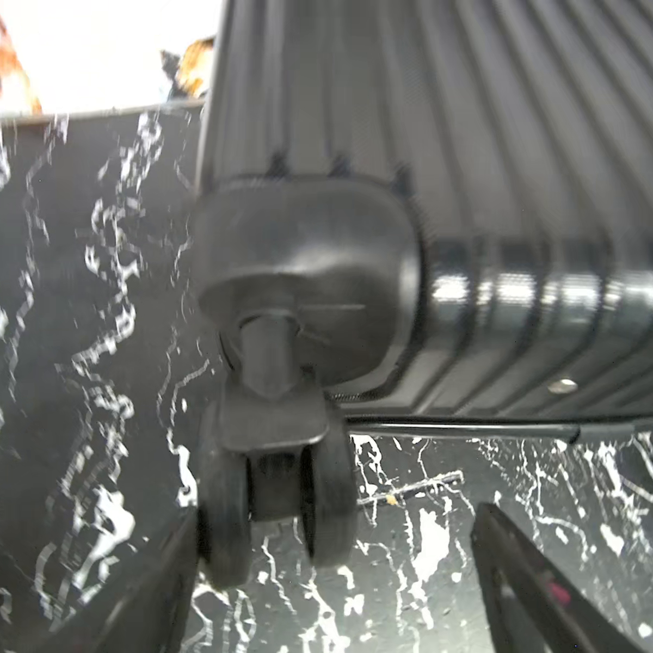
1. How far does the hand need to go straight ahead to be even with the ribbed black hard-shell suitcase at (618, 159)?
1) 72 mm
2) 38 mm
1
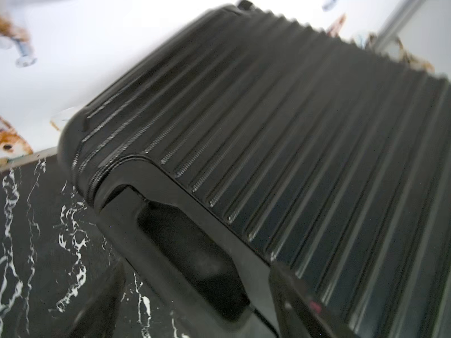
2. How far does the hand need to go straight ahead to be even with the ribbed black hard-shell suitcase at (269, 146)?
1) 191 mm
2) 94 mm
2
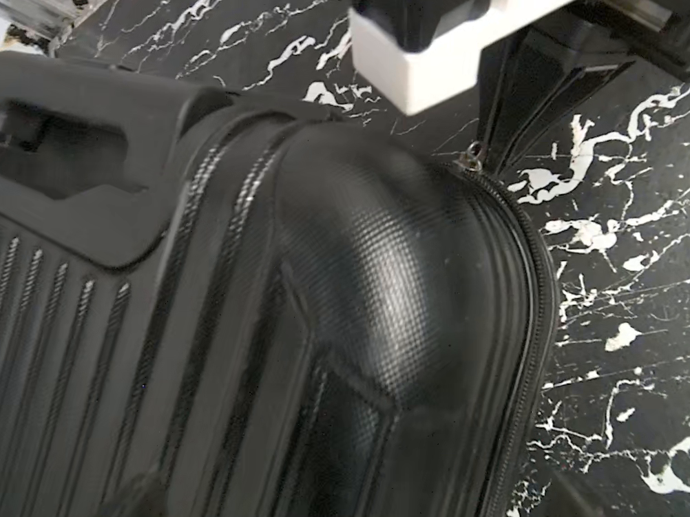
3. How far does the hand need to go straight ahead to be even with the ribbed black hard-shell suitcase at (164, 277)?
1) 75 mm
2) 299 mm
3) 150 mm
1
